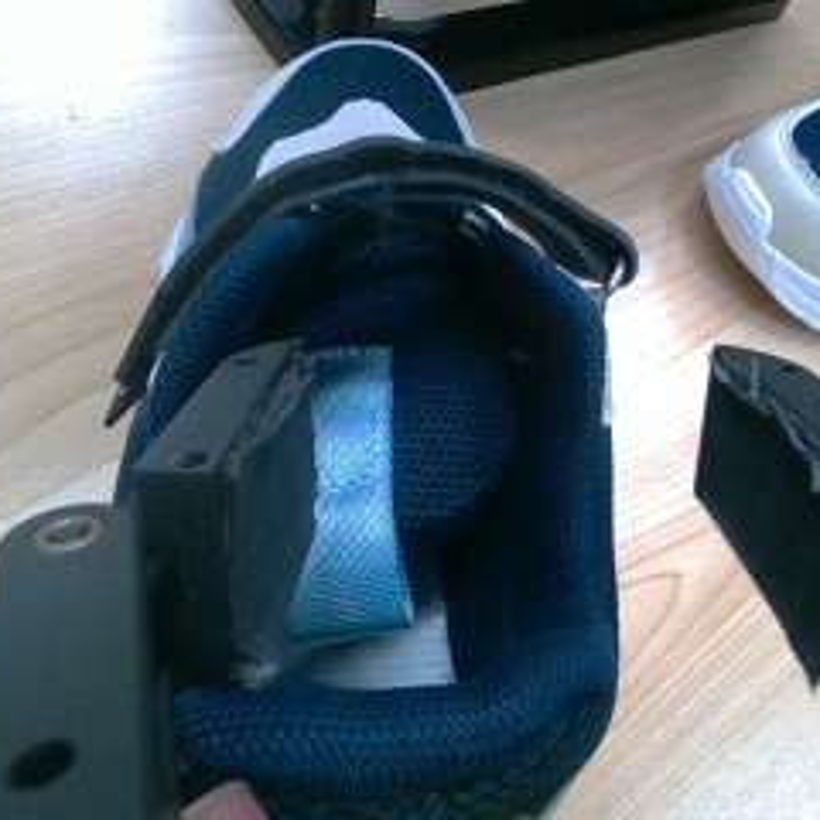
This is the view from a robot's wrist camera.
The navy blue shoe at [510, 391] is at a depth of 138 mm.
